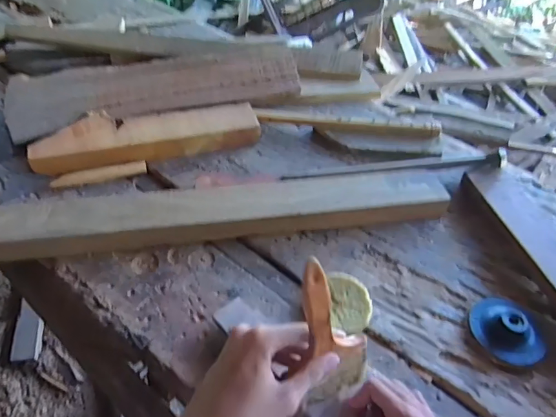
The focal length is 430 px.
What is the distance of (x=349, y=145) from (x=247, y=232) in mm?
269

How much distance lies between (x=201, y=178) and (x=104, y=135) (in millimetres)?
177

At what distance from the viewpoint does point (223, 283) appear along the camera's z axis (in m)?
0.556

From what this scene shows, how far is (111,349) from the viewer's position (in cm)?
49.6

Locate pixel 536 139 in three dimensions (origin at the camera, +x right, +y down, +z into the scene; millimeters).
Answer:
(869, -234, 1445)

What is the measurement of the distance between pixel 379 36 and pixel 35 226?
5.560 feet

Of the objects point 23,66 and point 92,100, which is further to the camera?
point 23,66

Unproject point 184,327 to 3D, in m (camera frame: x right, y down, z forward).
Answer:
(-0.110, 0.140, 0.503)

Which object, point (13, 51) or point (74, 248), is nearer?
point (74, 248)

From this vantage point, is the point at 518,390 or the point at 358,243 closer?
the point at 518,390

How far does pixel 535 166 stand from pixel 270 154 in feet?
3.571

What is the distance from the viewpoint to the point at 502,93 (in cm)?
164.5

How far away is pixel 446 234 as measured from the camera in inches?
24.98

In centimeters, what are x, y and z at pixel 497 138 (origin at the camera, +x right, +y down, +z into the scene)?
(71.9, -22.9, 140.5)

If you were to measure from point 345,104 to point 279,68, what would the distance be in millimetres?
149

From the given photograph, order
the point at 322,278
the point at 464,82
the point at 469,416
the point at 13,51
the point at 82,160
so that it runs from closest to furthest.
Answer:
the point at 322,278
the point at 469,416
the point at 82,160
the point at 13,51
the point at 464,82

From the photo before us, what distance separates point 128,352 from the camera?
0.482 meters

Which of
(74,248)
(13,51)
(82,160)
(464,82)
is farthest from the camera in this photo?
(464,82)

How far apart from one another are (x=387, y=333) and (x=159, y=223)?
32.0 cm

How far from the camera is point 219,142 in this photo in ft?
2.340

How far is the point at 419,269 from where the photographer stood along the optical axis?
59.1cm

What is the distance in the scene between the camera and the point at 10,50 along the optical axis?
0.861 meters

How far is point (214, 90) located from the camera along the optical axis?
2.649 ft
